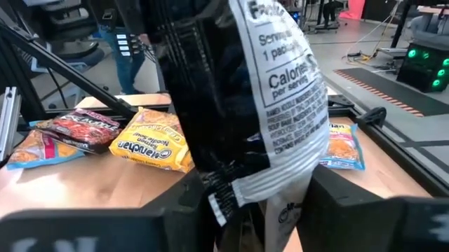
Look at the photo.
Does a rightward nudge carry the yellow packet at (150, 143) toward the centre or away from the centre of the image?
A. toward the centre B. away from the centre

A.

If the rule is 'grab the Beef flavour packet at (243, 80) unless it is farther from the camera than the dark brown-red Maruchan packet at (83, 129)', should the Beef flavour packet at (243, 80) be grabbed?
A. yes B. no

A.

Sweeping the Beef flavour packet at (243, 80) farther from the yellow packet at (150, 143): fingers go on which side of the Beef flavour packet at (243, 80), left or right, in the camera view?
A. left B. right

A.

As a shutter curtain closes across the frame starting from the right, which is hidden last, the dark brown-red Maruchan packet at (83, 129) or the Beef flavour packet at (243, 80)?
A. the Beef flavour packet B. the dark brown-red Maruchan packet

B.

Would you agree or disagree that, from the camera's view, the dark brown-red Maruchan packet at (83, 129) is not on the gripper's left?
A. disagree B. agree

A.

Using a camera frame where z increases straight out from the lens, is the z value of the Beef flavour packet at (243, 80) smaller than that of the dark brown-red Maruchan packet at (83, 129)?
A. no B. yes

B.

